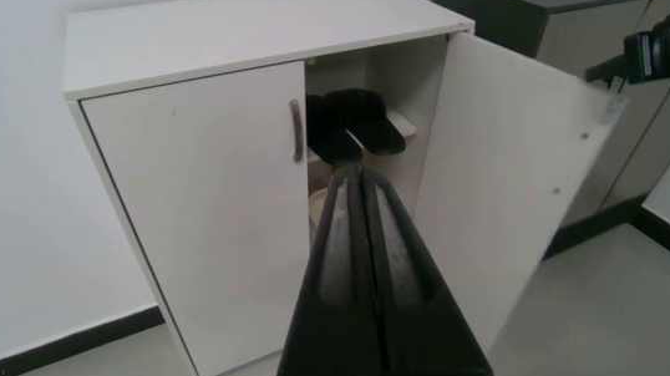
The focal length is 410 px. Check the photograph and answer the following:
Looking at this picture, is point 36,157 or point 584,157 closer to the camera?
point 584,157

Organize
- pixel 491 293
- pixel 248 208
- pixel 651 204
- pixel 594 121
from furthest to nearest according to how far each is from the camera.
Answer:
pixel 651 204 → pixel 491 293 → pixel 248 208 → pixel 594 121

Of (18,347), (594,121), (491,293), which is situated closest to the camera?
(594,121)

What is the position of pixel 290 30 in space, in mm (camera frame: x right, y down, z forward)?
(-62, -216, 563)

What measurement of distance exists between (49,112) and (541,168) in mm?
816

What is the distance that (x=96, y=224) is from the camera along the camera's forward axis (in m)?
0.87

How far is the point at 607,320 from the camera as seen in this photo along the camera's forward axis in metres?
1.23

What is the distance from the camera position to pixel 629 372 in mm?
1122

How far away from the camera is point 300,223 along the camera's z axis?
70.0 cm

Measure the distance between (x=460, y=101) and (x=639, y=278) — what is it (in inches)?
44.21

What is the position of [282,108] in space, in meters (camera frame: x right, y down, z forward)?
(-0.072, -0.106, 0.548)

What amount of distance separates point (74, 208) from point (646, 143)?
1.48m

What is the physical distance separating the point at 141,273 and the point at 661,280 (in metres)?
1.59

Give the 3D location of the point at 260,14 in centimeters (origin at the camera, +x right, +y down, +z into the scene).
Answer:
(-11.4, -26.6, 62.5)

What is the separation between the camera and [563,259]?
1369 millimetres

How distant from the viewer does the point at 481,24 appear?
2.672 ft

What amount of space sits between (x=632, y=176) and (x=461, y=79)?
952 mm

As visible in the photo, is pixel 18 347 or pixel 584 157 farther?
pixel 18 347

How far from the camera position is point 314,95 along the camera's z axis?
84.7 cm

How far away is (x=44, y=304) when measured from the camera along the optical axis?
36.70 inches

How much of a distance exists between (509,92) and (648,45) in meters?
0.21

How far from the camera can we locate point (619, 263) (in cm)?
137.7

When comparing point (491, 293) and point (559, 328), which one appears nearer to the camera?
point (491, 293)
